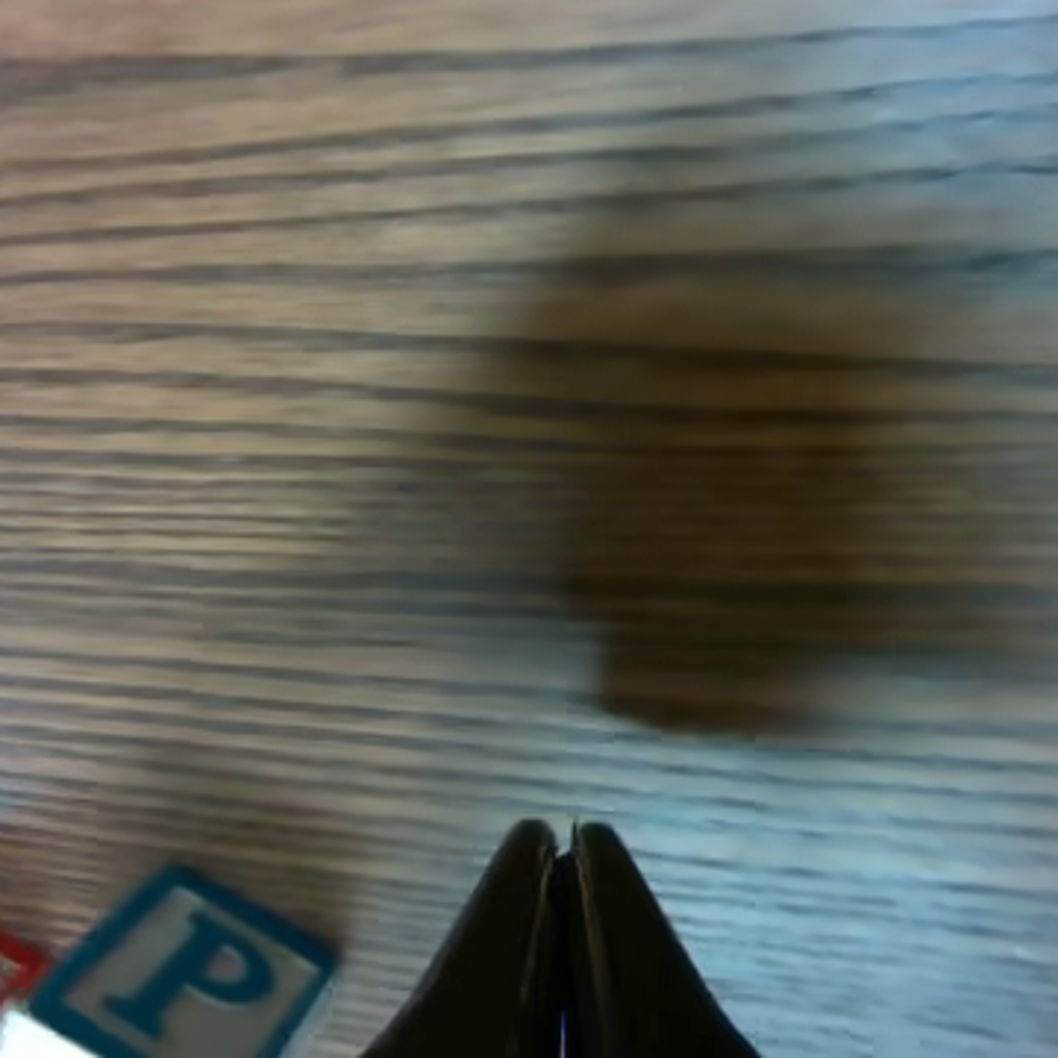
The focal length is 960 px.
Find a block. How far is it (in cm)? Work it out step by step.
Pixel: (192, 980)
Edges: (63, 962), (333, 962)
Size in pixels = 333 - 63 = 270 px
Real size ≈ 3.3 cm
Distance from the camera = focal length · real size / size in pixels = 960 · 3.3 / 270 = 11.7 cm
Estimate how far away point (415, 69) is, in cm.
10.1
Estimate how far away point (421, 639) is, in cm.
11.6
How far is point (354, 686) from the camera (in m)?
0.120
